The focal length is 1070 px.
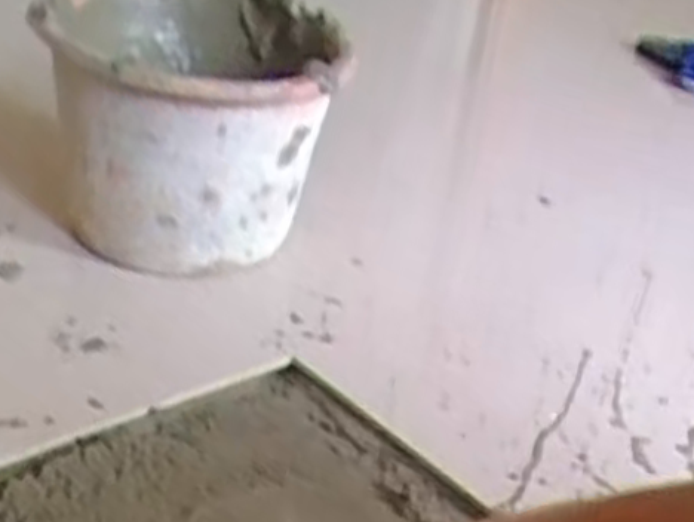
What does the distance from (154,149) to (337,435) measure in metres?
0.26

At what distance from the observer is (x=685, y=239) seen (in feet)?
4.17

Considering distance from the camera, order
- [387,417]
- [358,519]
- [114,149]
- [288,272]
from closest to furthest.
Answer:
[358,519]
[387,417]
[114,149]
[288,272]

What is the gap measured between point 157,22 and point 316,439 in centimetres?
48.8

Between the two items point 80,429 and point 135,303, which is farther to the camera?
point 135,303

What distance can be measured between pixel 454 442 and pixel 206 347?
208 millimetres

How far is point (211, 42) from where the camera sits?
1.05 m

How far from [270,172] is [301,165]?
0.04 metres

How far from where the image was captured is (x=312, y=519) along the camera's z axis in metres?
0.66

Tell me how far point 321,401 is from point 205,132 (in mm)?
223

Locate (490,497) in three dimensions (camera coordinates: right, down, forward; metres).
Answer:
(0.093, 0.154, 0.697)

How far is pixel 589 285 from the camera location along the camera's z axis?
4.128ft

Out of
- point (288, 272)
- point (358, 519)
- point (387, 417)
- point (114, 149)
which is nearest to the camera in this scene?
point (358, 519)

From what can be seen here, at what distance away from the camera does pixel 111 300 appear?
2.814ft

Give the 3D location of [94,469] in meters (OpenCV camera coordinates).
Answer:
(-0.160, 0.132, 0.687)

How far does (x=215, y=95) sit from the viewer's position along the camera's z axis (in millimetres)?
793

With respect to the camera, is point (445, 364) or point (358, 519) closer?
point (358, 519)

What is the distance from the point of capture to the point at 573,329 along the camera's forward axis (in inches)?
52.22

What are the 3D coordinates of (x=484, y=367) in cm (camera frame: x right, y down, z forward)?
(10.5, 8.1, 82.0)

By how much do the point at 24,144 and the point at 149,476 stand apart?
50.2 cm

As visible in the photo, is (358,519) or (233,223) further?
(233,223)

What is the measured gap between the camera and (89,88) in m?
0.83

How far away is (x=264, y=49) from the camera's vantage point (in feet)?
3.36
